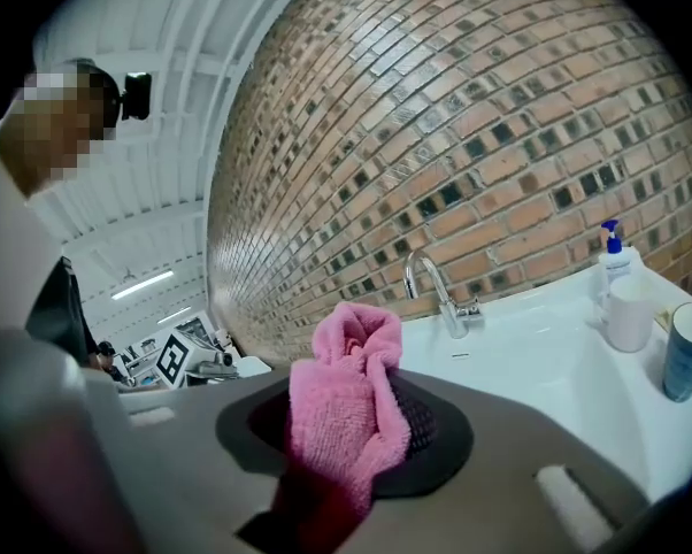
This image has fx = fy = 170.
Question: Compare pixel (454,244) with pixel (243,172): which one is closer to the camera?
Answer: Pixel (454,244)

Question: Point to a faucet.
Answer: (441,294)

